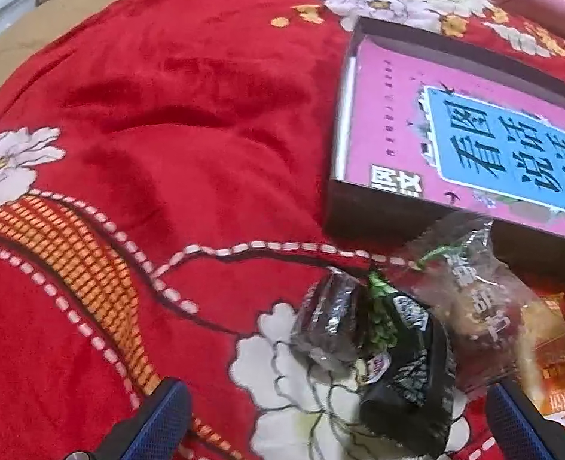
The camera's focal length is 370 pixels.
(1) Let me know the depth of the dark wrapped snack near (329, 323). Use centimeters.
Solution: 13.3 centimeters
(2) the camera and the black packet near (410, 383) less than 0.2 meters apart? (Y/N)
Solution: Y
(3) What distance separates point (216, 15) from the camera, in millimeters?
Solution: 328 millimeters
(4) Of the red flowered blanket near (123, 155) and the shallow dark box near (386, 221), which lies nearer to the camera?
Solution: The shallow dark box
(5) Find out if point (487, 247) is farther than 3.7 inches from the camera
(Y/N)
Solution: Y
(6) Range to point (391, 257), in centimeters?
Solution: 17.1 centimeters
